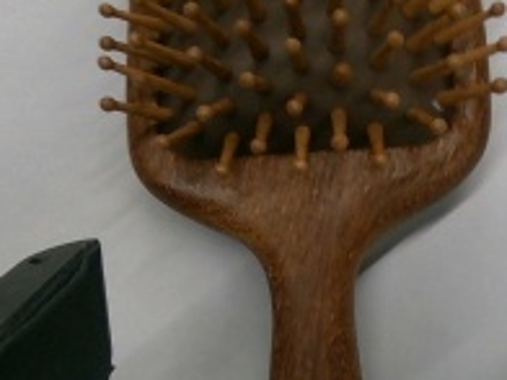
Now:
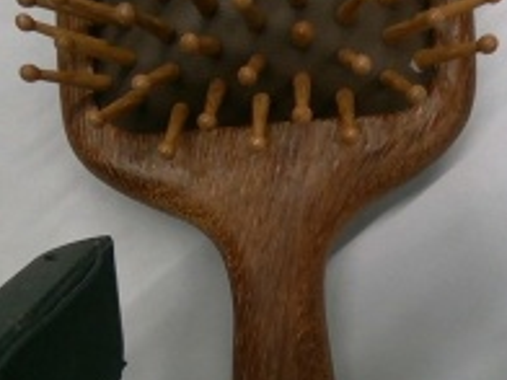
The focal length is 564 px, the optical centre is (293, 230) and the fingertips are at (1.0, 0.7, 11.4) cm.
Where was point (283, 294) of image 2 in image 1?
[318, 301]
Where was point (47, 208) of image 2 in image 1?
[105, 226]
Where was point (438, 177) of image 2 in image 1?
[458, 204]
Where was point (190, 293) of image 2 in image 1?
[233, 305]
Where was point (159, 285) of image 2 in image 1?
[206, 298]
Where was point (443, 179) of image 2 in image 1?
[463, 206]
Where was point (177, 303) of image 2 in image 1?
[221, 314]
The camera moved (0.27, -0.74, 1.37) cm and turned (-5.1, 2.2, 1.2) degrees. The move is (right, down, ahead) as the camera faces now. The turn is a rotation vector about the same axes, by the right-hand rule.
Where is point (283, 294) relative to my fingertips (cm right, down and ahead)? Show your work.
Match in image 1: (318, 301)
Lens distortion: small
Without the rotation = (318, 301) rotated by (5.1, -2.2, -1.2) degrees = (297, 250)
Shift in y = 250 - 294 = -44 px
Pixels from centre = 250 - 230 = 20 px
Depth = (focal length * move down - pixels from centre * move ahead) / shift = (564 * (-0.74) - 20 * 1.37) / (-44) = (-417.36 - 27.4) / (-44) = -444.76 / (-44) = 10.1 cm
Right of the camera = (x - centre x) * depth / focal length = (283 - 293) * 10.1 / 564 = -0.2 cm
Down from the camera = (y - centre y) * depth / focal length = (294 - 230) * 10.1 / 564 = 1.1 cm
Offset = (right, down, depth) - fingertips = (-0.2, 1.1, 10.1) - (1.0, 0.7, 11.4) = (-1.2, 0.4, -1.3) cm
Is that point where the fingertips would close? yes
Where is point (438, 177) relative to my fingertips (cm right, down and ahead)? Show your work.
Match in image 1: (458, 204)
Lens distortion: small
Without the rotation = (458, 204) rotated by (5.1, -2.2, -1.2) degrees = (435, 151)
Shift in y = 151 - 177 = -26 px
Pixels from centre = 151 - 230 = -79 px
Depth = (focal length * move down - pixels from centre * move ahead) / shift = (564 * (-0.74) - (-79) * 1.37) / (-26) = (-417.36 - (-108.23)) / (-26) = -309.13 / (-26) = 11.9 cm
Right of the camera = (x - centre x) * depth / focal length = (438 - 293) * 11.9 / 564 = 3.1 cm
Down from the camera = (y - centre y) * depth / focal length = (177 - 230) * 11.9 / 564 = -1.1 cm
Offset = (right, down, depth) - fingertips = (3.1, -1.1, 11.9) - (1.0, 0.7, 11.4) = (2.1, -1.8, 0.5) cm
Is that point where the fingertips would close? maybe
